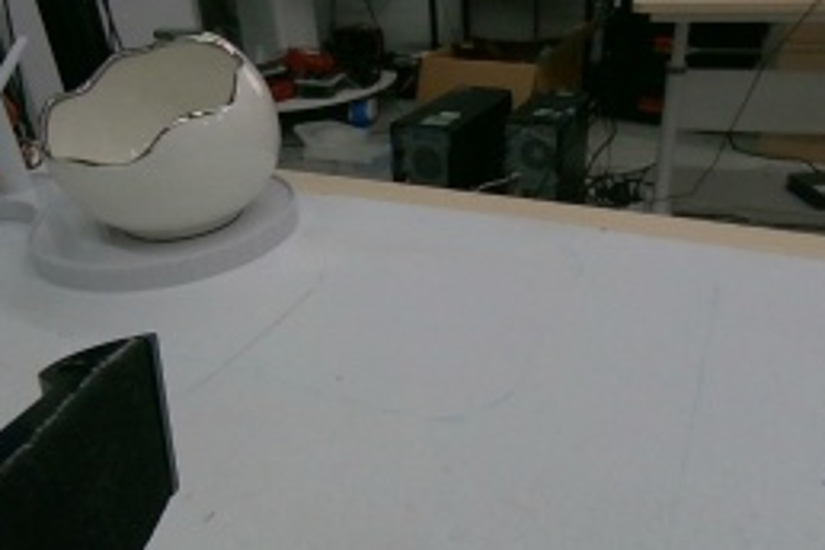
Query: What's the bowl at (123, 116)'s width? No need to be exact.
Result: About 13 cm.
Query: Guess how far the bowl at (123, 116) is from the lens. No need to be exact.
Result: About 44 cm.
